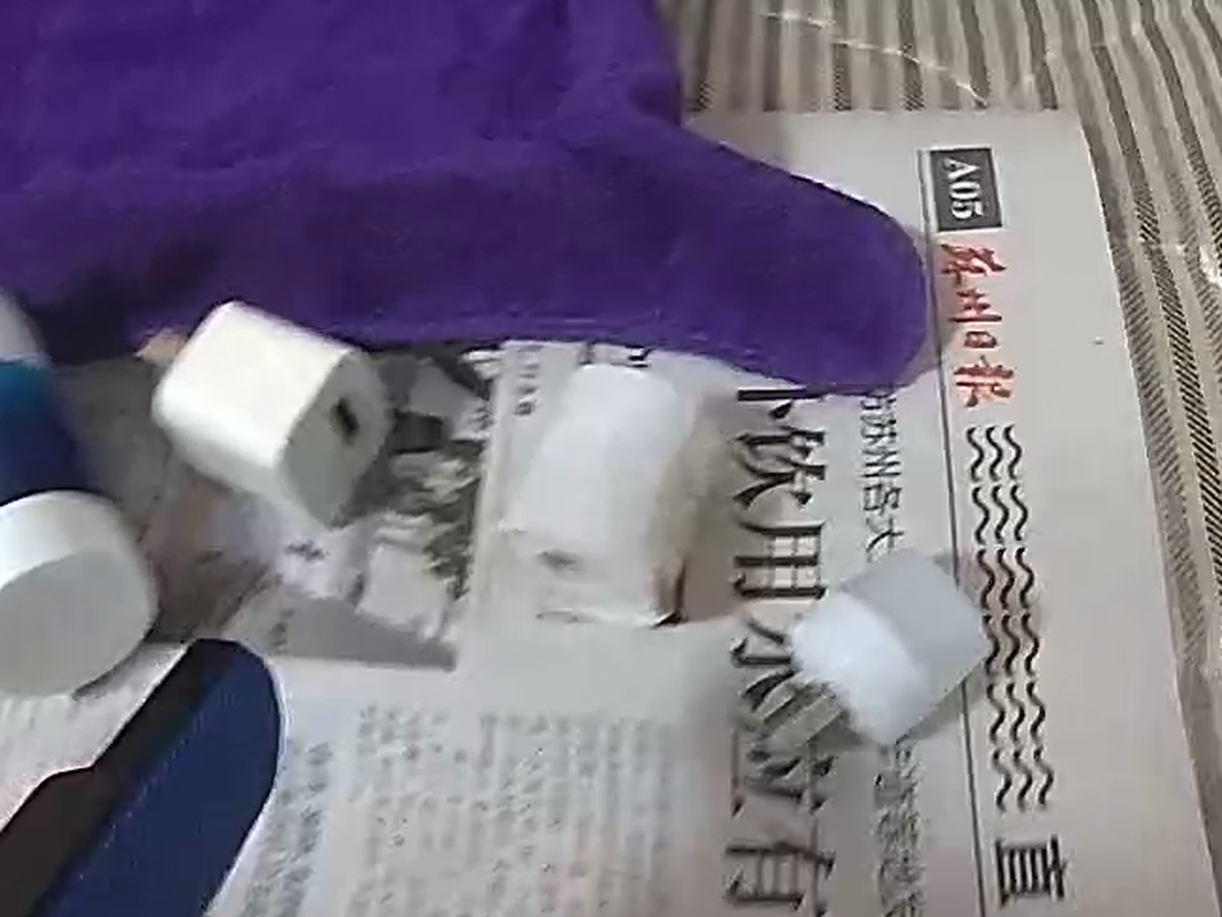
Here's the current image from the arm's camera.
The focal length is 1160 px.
Prompt: When the small white cap @ (895, 643) and the white paper roll are slid together sideways, which edge of the white paper roll makes contact, right or left?
Response: right

Prompt: To tow the white paper roll farther from the small white cap @ (895, 643), which way should the robot drag it, left or right?
Response: left

Prompt: Which way should the white plug adapter slide to reach the nearer side edge of the photo, left or right?
Response: left

